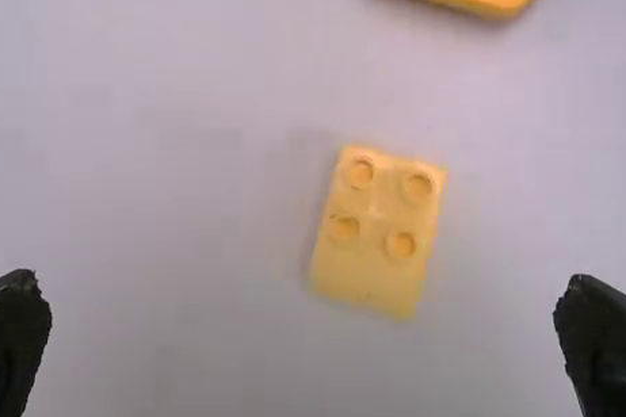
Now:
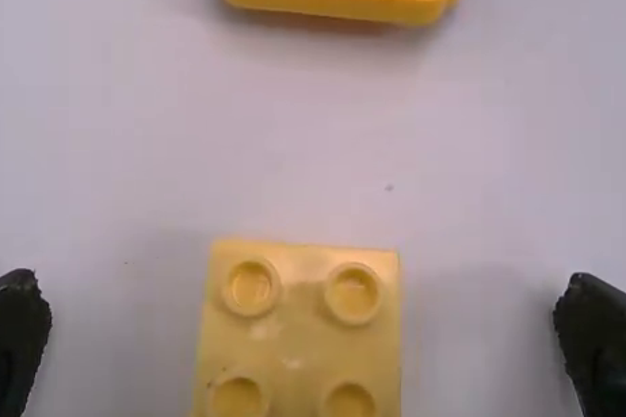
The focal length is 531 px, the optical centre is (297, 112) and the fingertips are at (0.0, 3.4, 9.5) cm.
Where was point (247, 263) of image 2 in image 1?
[361, 160]
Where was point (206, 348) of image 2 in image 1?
[333, 198]
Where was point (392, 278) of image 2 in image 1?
[441, 184]
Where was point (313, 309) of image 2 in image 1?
[393, 191]
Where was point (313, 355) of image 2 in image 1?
[390, 214]
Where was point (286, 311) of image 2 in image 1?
[378, 189]
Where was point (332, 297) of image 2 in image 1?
[405, 187]
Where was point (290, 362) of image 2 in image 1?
[377, 214]
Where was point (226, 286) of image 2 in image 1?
[348, 169]
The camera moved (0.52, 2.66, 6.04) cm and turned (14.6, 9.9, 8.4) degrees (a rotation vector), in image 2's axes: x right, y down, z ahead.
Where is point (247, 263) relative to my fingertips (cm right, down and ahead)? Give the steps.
Match in image 1: (361, 160)
Lens distortion: small
Corrected for the turn = (361, 160) rotated by (-14.6, -9.9, -8.4) degrees = (287, 298)
Shift in x = 287 - 247 = 40 px
Pixels from centre = 287 - 297 = -10 px
Depth = (focal length * move right - pixels from centre * move ahead) / shift = (531 * 0.52 - (-10) * 6.04) / 40 = (276.12 - (-60.4)) / 40 = 336.52 / 40 = 8.4 cm
Right of the camera = (x - centre x) * depth / focal length = (247 - 297) * 8.4 / 531 = -0.8 cm
Down from the camera = (y - centre y) * depth / focal length = (263 - 112) * 8.4 / 531 = 2.4 cm
From the fingertips = (right, down, depth) - fingertips = (-0.8, 2.4, 8.4) - (0.0, 3.4, 9.5) = (-0.8, -1.0, -1.1) cm
If I closed now, would that point be between the fingertips? maybe
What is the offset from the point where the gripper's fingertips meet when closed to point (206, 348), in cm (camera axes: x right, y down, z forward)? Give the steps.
Match in image 1: (333, 198)
Lens distortion: small
Corrected for the turn = (333, 198) rotated by (-14.6, -9.9, -8.4) degrees = (264, 346)
Shift in x = 264 - 206 = 58 px
Pixels from centre = 264 - 297 = -33 px
Depth = (focal length * move right - pixels from centre * move ahead) / shift = (531 * 0.52 - (-33) * 6.04) / 58 = (276.12 - (-199.32)) / 58 = 475.44 / 58 = 8.2 cm
Right of the camera = (x - centre x) * depth / focal length = (206 - 297) * 8.2 / 531 = -1.4 cm
Down from the camera = (y - centre y) * depth / focal length = (348 - 112) * 8.2 / 531 = 3.6 cm
From the fingertips = (right, down, depth) - fingertips = (-1.4, 3.6, 8.2) - (0.0, 3.4, 9.5) = (-1.4, 0.2, -1.3) cm
If I closed now, would that point be between the fingertips? yes
